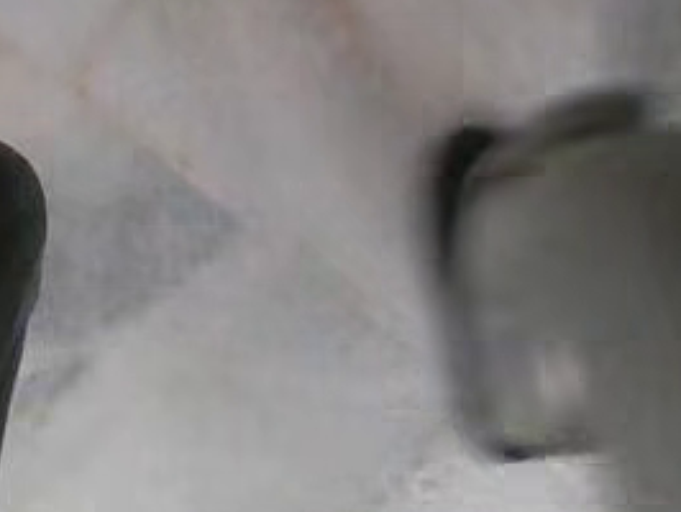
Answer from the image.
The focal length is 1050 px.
Q1. What is the direct line distance between the point at (93, 1) and the point at (203, 495) in cm? Number only.
A1. 30.2

Q2. Can you tell how far the point at (93, 126) is from the camera in cm? Number only.
A2. 60.5

Q3. So how far away from us is the point at (203, 495) in this picture in cm? Number only.
A3. 64.4

Q4. Checking: how far is the point at (321, 167) from my camera right now in cm? Number only.
A4. 60.5

Q5. From the point at (392, 78), how far is the point at (211, 39) in cm? Number only.
A5. 10.8

